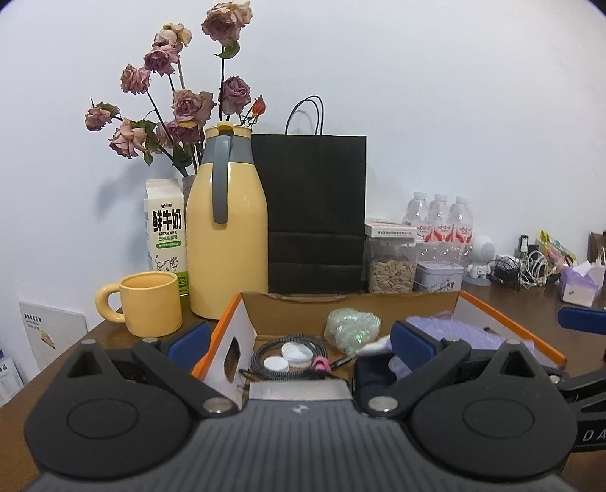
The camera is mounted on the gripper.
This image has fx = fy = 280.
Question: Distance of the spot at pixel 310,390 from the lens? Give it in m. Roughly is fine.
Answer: Its depth is about 0.21 metres.

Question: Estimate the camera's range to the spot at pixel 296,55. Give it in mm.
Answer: Maybe 588 millimetres.

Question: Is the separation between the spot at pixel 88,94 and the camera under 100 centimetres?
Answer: Yes.

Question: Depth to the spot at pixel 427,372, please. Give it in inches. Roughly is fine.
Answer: Estimated at 3 inches.

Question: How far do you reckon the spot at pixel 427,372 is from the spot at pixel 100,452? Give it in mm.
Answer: Best guess: 85 millimetres.

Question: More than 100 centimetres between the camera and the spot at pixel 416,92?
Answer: No.

